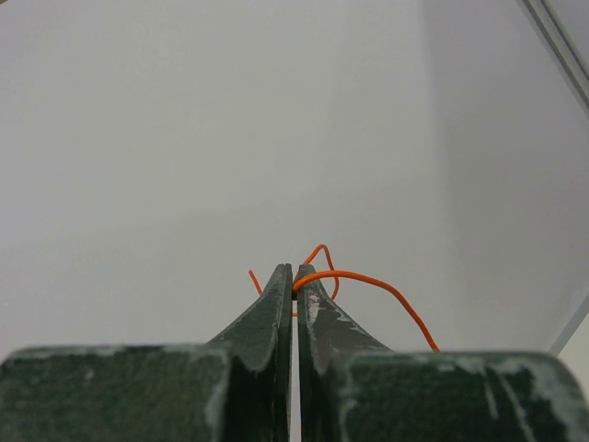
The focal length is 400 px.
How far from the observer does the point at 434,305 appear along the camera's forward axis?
64.9 cm

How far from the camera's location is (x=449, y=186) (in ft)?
2.184

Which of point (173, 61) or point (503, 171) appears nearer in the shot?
point (173, 61)

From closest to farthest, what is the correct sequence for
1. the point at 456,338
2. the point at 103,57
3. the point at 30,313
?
the point at 30,313 < the point at 103,57 < the point at 456,338

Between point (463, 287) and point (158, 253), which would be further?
point (463, 287)

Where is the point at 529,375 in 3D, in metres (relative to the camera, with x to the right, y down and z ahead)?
(0.019, 0.013, 0.032)

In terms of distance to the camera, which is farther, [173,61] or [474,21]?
[474,21]

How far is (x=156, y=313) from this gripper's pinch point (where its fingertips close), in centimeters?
42.4

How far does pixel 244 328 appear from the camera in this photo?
87 mm

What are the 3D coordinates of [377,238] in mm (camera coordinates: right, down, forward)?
(131, 28, 623)

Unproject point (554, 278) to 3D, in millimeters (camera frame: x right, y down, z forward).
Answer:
(489, 108, 732)

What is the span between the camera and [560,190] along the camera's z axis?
2.433ft

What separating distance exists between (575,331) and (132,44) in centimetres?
85.7

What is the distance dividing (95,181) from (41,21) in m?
0.203

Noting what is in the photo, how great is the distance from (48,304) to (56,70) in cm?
28.6

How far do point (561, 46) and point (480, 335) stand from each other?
55.1 centimetres

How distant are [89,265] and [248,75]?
330mm

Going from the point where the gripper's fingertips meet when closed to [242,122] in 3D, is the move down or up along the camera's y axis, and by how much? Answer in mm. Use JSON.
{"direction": "up", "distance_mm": 159}

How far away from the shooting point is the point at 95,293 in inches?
19.60

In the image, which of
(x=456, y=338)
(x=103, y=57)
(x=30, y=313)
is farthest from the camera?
(x=456, y=338)

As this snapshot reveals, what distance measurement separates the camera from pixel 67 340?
1.595 ft

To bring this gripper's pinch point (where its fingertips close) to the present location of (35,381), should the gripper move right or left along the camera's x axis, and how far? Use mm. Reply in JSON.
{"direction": "left", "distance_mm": 22}

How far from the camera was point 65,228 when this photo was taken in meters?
0.490

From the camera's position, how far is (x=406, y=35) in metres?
0.645

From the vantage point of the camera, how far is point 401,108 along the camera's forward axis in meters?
0.641

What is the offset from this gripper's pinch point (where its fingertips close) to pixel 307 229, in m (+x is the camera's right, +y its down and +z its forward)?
(0.019, -0.006, 0.439)

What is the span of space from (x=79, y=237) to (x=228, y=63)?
30.2cm
